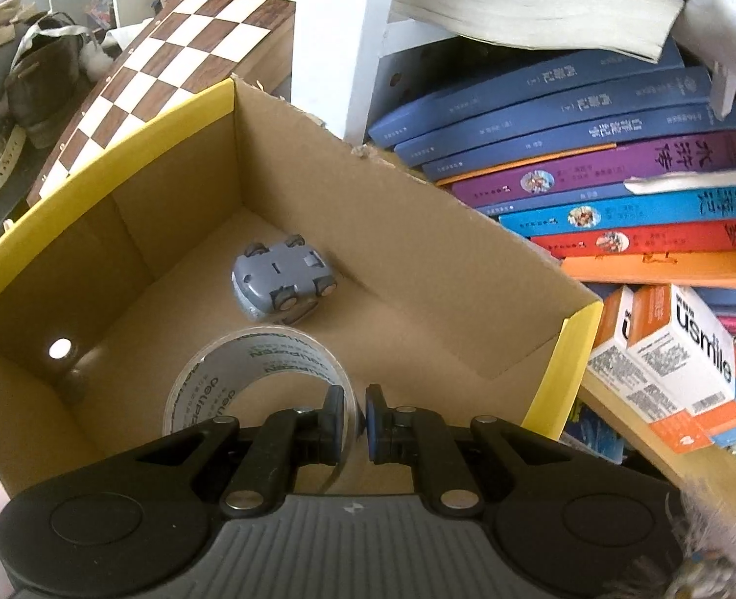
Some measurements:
Looking at this photo, what's the depth of the spot at pixel (x=644, y=205)?
about 0.170 metres
I need to know which of the spot at pixel (x=459, y=170) and the spot at pixel (x=123, y=358) is farther from the camera.
the spot at pixel (x=459, y=170)
From the spot at pixel (x=420, y=386), how far is the spot at pixel (x=653, y=302)?
about 0.163 metres
Can you tell if the spot at pixel (x=538, y=257) is closer to the camera than the spot at pixel (x=653, y=302)?
yes
Depth-wise, the spot at pixel (x=420, y=386) or the spot at pixel (x=161, y=494): which comes first?
the spot at pixel (x=161, y=494)
